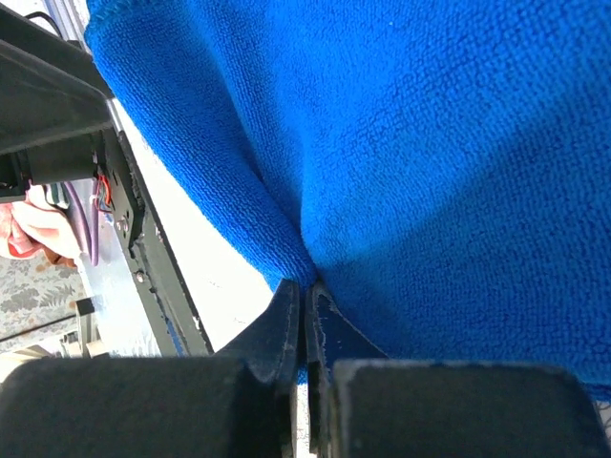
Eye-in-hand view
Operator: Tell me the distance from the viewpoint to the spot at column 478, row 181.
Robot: 8 centimeters.
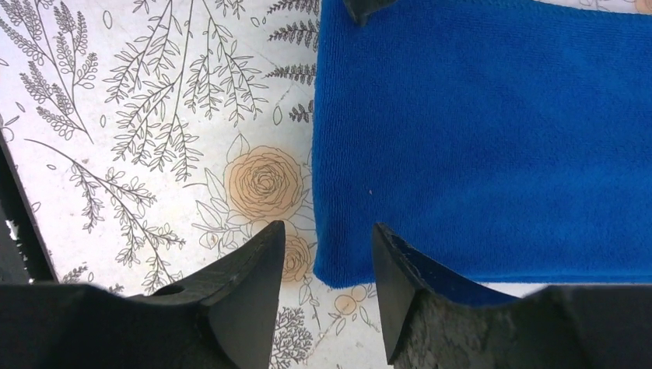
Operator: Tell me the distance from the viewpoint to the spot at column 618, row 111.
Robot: 18 centimeters.
